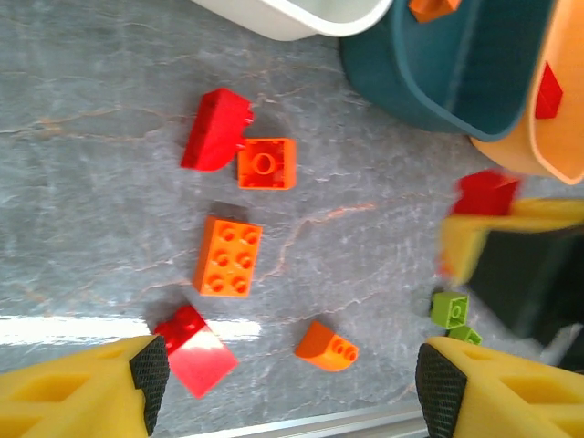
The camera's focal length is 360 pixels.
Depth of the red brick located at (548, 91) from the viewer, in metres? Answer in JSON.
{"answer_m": 0.383}
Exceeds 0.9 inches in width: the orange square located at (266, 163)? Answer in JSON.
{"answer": true}
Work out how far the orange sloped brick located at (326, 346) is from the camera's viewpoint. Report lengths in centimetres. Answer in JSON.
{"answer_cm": 27.1}
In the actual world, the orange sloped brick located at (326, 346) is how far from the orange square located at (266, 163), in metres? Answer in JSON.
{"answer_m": 0.144}
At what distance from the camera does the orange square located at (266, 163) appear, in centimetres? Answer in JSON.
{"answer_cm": 22.7}
